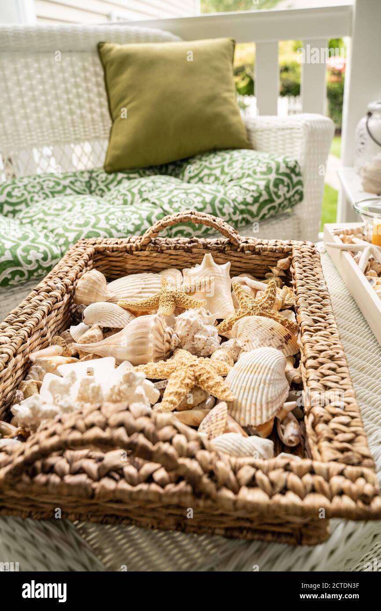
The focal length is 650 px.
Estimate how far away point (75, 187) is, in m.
2.018
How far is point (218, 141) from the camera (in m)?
2.063
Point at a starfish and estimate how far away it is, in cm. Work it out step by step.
Location: (188, 377)
Endpoints: (135, 370), (225, 382)
Apparent size = sqrt((225 - 135)^2 + (382 - 370)^2) = 91 px
Physical size: about 11.6 cm
Distance from the camera = focal length * physical size / apparent size = 650 * 11.6 / 91 = 82.9 cm
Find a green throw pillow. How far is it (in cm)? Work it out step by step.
Location: (170, 101)
Endpoints: (110, 114), (233, 86)
Apparent size = sqrt((233 - 110)^2 + (114 - 86)^2) = 126 px
Physical size: about 39.9 cm
Distance from the camera = focal length * physical size / apparent size = 650 * 39.9 / 126 = 205.8 cm
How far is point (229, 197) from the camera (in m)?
1.761
